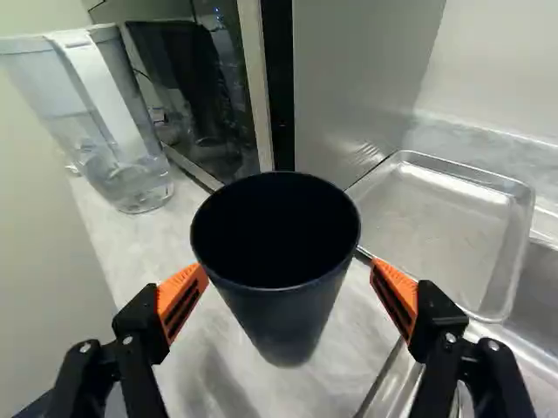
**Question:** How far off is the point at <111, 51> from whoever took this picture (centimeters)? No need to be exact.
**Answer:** roughly 25 centimeters

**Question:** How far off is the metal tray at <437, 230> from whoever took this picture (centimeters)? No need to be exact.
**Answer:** roughly 32 centimeters

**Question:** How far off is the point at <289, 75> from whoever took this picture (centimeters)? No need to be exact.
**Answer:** roughly 17 centimeters

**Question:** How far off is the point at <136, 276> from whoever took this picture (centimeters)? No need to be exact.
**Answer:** roughly 28 centimeters

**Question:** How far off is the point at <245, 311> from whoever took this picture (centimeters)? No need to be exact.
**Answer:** roughly 10 centimeters

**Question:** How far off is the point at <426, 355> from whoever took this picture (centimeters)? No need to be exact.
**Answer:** roughly 11 centimeters

